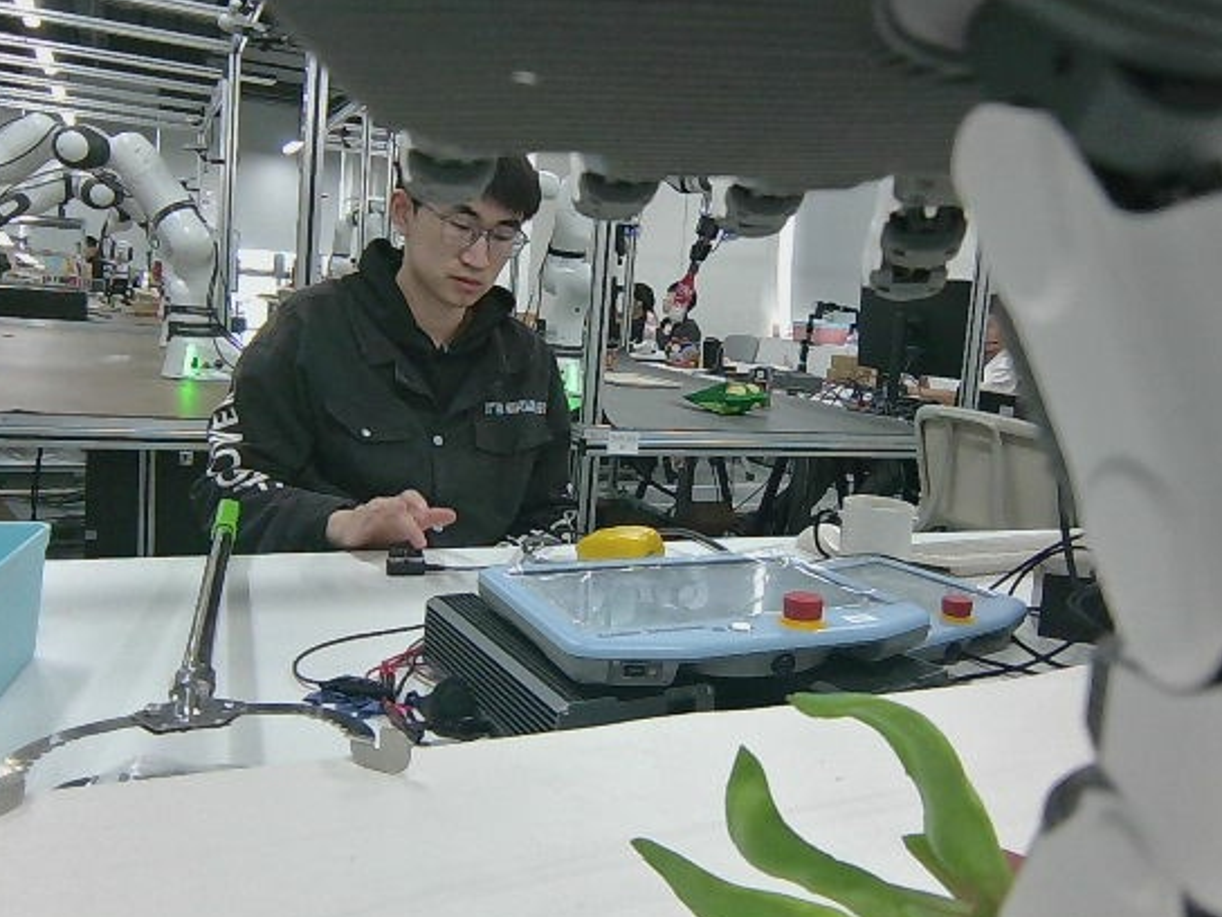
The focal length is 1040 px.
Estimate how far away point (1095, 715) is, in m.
0.095
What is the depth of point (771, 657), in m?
0.708
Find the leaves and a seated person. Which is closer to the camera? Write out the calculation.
Leaves: pixel (836, 875), depth ≈ 24.6 cm
Seated person: pixel (409, 405), depth ≈ 148.7 cm
Comparison: 24.6 < 148.7
Closer to the camera: leaves
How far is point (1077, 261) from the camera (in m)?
0.081
